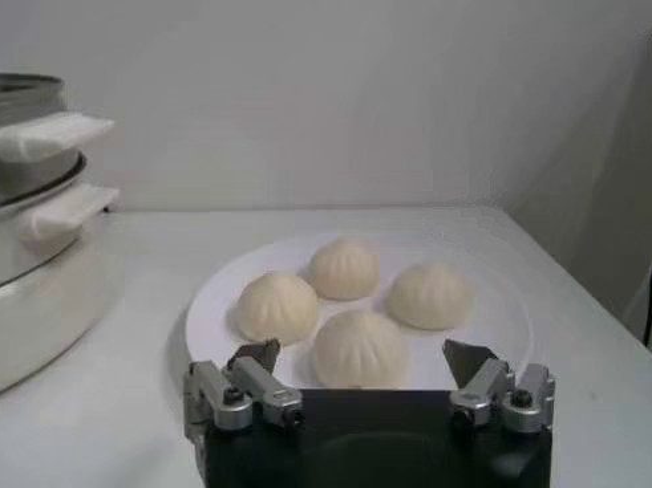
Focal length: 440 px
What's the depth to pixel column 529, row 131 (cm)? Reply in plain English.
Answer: Measured from the camera, pixel column 529, row 131 is 68.3 cm away.
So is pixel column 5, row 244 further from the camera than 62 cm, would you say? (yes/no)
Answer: No.
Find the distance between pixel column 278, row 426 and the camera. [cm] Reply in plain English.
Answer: The distance from the camera to pixel column 278, row 426 is 14.4 cm.
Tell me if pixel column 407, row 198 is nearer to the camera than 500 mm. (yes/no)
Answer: No.
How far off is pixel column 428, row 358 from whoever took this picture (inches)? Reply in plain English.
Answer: The distance from the camera to pixel column 428, row 358 is 14.9 in.
